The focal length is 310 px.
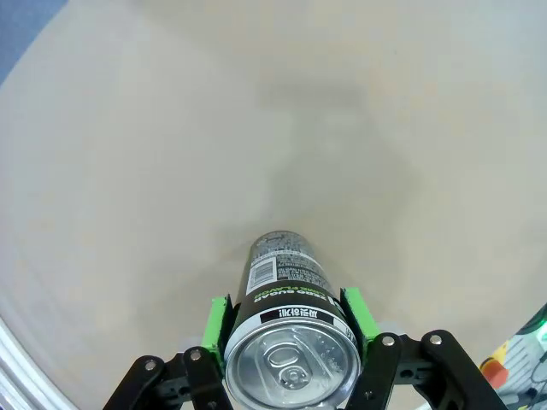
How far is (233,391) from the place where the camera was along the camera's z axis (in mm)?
108

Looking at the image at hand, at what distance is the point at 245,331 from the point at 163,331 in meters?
0.206

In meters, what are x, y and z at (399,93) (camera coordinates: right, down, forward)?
(0.101, -0.094, 0.225)

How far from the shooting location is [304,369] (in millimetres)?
105

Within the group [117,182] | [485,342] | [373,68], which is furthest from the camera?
[485,342]

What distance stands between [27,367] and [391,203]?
0.489 m

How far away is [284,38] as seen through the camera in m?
0.220

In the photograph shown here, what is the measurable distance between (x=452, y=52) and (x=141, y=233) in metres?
0.315

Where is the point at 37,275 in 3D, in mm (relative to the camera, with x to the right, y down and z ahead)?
(-259, 72, 266)

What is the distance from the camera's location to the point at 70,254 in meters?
0.259

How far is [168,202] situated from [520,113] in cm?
33.6

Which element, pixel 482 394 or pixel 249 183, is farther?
pixel 249 183

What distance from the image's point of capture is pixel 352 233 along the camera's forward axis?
248 mm

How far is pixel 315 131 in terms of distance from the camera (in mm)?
234

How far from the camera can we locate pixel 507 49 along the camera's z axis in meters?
0.210

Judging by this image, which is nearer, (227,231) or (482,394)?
(482,394)

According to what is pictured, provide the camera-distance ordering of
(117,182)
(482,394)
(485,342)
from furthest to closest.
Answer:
(485,342)
(117,182)
(482,394)

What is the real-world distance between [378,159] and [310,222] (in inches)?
2.93

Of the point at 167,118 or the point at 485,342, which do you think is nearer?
the point at 167,118

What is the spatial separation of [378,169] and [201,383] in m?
0.205

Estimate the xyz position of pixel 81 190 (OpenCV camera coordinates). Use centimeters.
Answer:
(-17.6, -1.8, 24.7)

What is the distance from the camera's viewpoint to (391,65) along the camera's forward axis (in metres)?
0.221

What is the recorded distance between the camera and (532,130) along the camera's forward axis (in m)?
0.224
